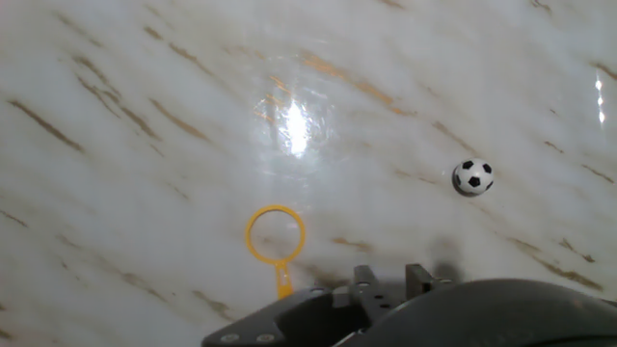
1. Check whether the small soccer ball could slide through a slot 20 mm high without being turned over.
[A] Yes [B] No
[B]
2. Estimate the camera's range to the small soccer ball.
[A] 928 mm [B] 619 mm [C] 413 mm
[C]
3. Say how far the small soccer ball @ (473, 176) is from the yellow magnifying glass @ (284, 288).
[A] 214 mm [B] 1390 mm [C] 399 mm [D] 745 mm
[A]
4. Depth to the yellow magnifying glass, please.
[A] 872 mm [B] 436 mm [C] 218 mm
[B]
